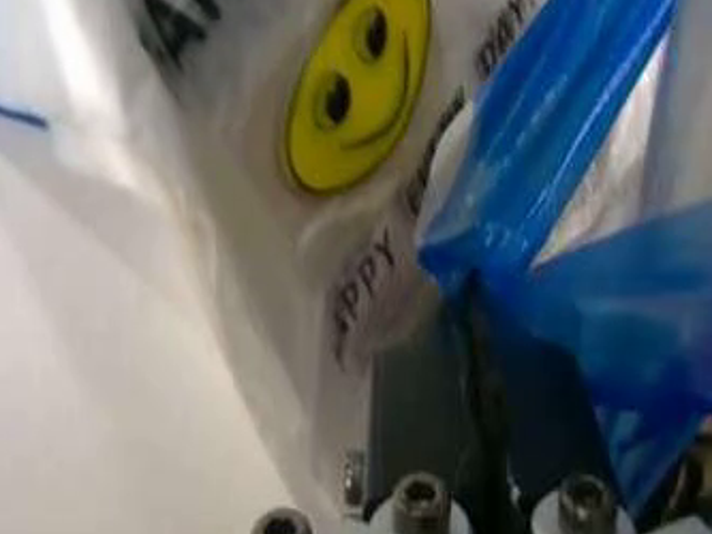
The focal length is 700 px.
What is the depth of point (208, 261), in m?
0.270
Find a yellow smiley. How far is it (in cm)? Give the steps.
Position in the image: (358, 84)
Endpoints: (306, 61), (417, 98)
Size in pixels = sqrt((417 - 306)^2 + (98 - 61)^2) = 117 px
Actual size ≈ 6.5 cm
Depth = focal length * actual size / size in pixels = 700 * 6.5 / 117 = 38.9 cm
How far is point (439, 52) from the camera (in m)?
0.390
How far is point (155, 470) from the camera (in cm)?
35.2
